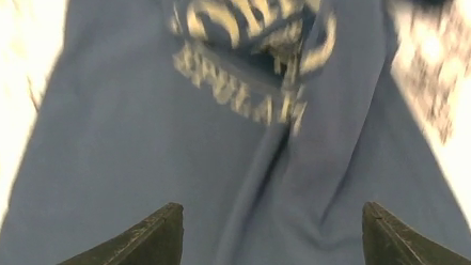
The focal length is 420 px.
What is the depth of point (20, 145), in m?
0.34
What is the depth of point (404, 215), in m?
0.29
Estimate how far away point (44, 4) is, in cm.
35.6
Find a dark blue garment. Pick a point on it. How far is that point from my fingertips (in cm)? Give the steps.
Where the fingertips would meet: at (270, 213), depth ≈ 14.9 cm
Dark blue garment: at (257, 113), depth ≈ 31.8 cm
Forward = object depth − fingertip depth = 31.8 − 14.9 = 16.9 cm
Right of the fingertips ≈ -1.7 cm
Down from the fingertips ≈ -5.3 cm
Total distance = √(forward² + right² + down²) = √(16.9² + (-1.7)² + (-5.3)²) = 17.8 cm
